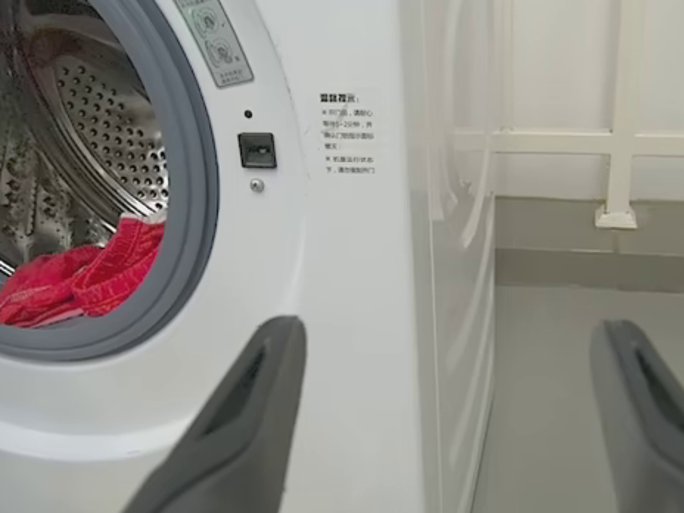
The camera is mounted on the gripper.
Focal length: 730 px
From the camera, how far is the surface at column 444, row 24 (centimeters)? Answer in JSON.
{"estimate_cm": 45}

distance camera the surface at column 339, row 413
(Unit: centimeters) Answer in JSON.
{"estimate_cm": 48}

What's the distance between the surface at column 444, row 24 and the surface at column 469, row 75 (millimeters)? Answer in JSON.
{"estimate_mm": 112}

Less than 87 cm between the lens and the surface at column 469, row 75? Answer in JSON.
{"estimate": true}

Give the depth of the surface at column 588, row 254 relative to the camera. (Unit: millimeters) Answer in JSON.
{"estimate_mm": 1154}

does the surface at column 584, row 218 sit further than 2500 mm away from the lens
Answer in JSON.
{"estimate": false}

